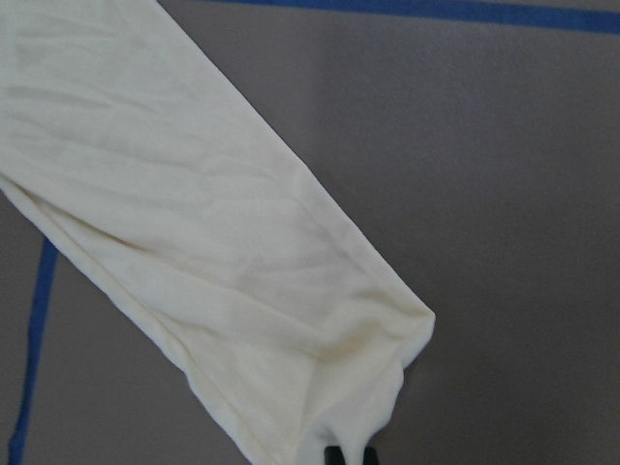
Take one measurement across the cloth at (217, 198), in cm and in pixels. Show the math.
Real size ≈ 12.2 cm
Edges: (110, 297), (281, 140)
Size in pixels = sqrt((281 - 110)^2 + (297 - 140)^2) = 232 px
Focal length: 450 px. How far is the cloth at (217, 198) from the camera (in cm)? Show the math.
Distance = focal length * real size / size in pixels = 450 * 12.2 / 232 = 23.7 cm
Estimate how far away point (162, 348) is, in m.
0.23
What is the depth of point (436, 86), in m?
0.22
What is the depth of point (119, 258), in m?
0.24
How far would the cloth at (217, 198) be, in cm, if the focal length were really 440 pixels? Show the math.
Distance = focal length * real size / size in pixels = 440 * 12.2 / 232 = 23.1 cm
